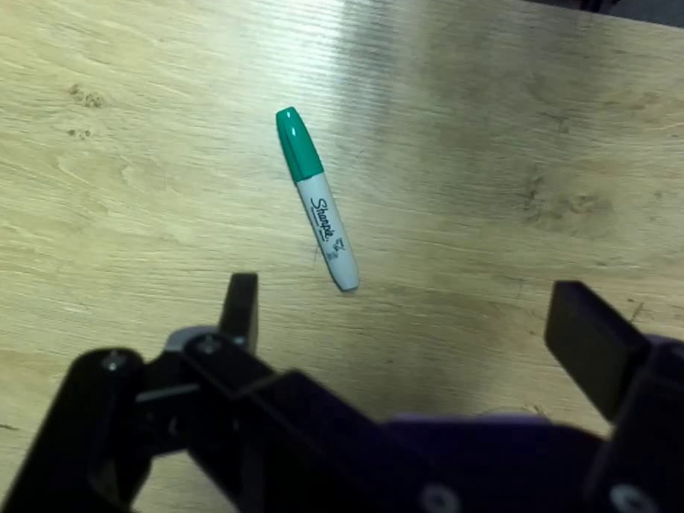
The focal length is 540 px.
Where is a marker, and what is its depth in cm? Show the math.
Position in the image: (320, 198)
Endpoints: (284, 108), (350, 291)
Apparent size = √((350 − 284)² + (291 − 108)²) = 195 px
Real size ≈ 14.1 cm
Distance from the camera = focal length × real size ÷ apparent size = 540 × 14.1 ÷ 195 = 39.0 cm
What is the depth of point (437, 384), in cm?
42.5
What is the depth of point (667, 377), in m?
0.107
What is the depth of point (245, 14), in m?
0.389
